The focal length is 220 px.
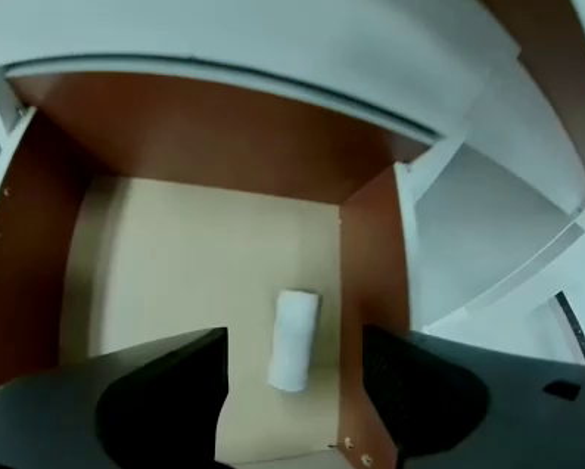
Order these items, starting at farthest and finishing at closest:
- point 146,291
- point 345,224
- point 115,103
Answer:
point 345,224, point 146,291, point 115,103

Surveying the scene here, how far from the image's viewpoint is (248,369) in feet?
0.698

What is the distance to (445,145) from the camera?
14.7cm

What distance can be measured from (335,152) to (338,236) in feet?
0.382

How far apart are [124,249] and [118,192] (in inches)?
2.71

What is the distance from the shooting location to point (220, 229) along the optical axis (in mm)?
246

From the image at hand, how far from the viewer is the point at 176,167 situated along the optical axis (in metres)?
0.211

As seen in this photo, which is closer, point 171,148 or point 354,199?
point 171,148

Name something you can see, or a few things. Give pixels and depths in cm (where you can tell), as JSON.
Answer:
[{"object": "small white roll", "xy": [295, 338]}, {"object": "drawer", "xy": [158, 260], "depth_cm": 21.7}]

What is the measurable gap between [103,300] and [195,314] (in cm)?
10.3

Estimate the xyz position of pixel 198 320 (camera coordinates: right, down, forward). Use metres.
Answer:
(-0.097, 0.090, 0.214)

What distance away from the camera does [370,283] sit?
7.80 inches

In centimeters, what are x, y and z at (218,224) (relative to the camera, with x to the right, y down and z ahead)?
(-8.4, -1.1, 24.7)

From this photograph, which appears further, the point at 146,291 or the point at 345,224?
the point at 345,224

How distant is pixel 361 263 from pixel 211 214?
17.3 cm

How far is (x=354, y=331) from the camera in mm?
213

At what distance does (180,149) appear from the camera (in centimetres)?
18.2

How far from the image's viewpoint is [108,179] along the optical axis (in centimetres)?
21.7
